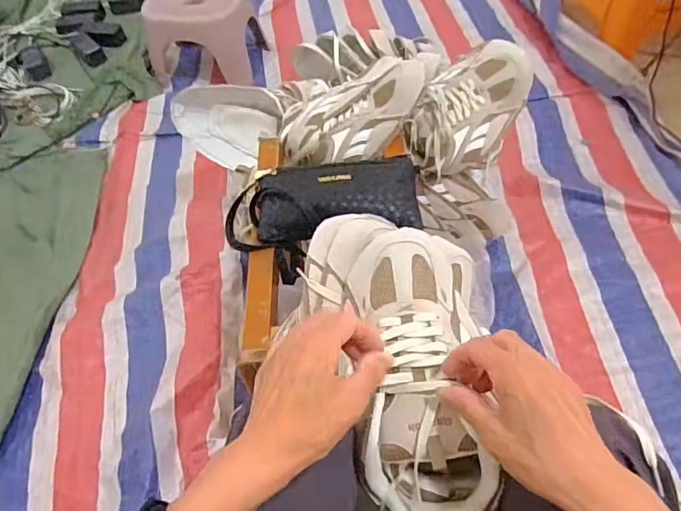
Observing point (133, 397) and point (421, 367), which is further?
point (133, 397)

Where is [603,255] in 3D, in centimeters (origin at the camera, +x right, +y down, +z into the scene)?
(52.8, 0.1, 98.7)

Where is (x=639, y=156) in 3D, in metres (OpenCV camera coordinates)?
(0.667, -0.218, 1.107)

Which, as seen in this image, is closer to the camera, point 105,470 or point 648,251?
point 105,470

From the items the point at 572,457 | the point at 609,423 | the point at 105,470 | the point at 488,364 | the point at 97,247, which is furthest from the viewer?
the point at 97,247

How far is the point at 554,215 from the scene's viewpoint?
1045 mm

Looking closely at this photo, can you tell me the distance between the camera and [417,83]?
0.71 m

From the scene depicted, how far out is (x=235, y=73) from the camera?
55.14 inches

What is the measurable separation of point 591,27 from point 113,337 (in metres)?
1.41

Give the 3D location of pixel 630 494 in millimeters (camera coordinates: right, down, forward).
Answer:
(160, 132, 264)

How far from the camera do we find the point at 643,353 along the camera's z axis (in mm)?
840

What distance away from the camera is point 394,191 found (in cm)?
64.7

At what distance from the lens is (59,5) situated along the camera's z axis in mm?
1703

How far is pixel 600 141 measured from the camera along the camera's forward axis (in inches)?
46.72

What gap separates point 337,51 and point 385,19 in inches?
29.48

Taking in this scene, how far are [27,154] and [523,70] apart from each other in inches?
45.92

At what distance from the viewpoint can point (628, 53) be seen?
1252 millimetres

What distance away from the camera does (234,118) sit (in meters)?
0.97

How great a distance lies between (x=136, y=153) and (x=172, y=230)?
29.0 centimetres

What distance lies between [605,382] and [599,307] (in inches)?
5.88

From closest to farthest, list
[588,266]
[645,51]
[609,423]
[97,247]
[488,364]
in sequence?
[488,364] < [609,423] < [588,266] < [97,247] < [645,51]

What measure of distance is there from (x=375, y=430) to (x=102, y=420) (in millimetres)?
672

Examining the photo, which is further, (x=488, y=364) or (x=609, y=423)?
(x=609, y=423)
